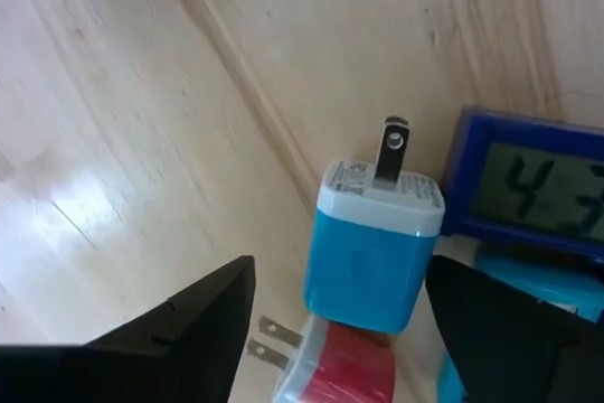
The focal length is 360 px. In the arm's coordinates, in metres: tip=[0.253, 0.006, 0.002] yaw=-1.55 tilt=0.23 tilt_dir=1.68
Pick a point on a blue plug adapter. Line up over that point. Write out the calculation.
Blue plug adapter: pixel (375, 252)
Where the gripper would land: (344, 267)
Error right in the image ~ 0.009 m
Error up in the image ~ 0.014 m
Image right, in the arm's axes = (cos(yaw), sin(yaw)) = (cos(-1.55), sin(-1.55)) = (0.021, -1.000)
Image up, in the arm's axes = (-sin(yaw), cos(yaw)) = (1.000, 0.021)
Move = error right * image right + error up * image up = 0.009 * (0.021, -1.000) + 0.014 * (1.000, 0.021) = (0.014, -0.009) m
New position = tip + move = (0.253, 0.006) + (0.014, -0.009) = (0.267, -0.003) m
Length of the move = sqrt(0.014**2 + (-0.009)**2) = 0.017 m
Lined up to begin with (within 0.02 m)? 0.017 < 0.02, so yes
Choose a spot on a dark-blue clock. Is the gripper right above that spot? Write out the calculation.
Dark-blue clock: pixel (559, 202)
Where the gripper would land: (344, 267)
Error right in the image ~ 0.056 m
Error up in the image ~ 0.023 m
Image right, in the arm's axes = (cos(yaw), sin(yaw)) = (cos(-1.55), sin(-1.55)) = (0.021, -1.000)
Image up, in the arm's axes = (-sin(yaw), cos(yaw)) = (1.000, 0.021)
Move = error right * image right + error up * image up = 0.056 * (0.021, -1.000) + 0.023 * (1.000, 0.021) = (0.024, -0.056) m
New position = tip + move = (0.253, 0.006) + (0.024, -0.056) = (0.277, -0.050) m
Length of the move = sqrt(0.024**2 + (-0.056)**2) = 0.061 m
Lined up (within 0.02 m)? 0.061 >= 0.02, so no
